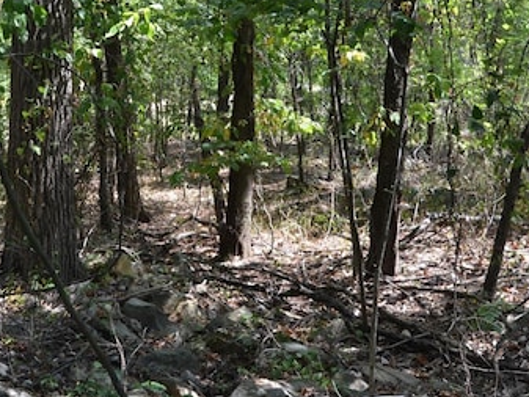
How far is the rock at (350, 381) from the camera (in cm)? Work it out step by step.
Opposite edges: (333, 379), (368, 387)
Physical size ≈ 26.8 cm
Size in pixels = √((368 - 333)² + (387 - 379)²) = 36 px
Focal length ≈ 660 px
Depth = focal length × physical size / size in pixels = 660 × 26.8 / 36 = 491.3 cm
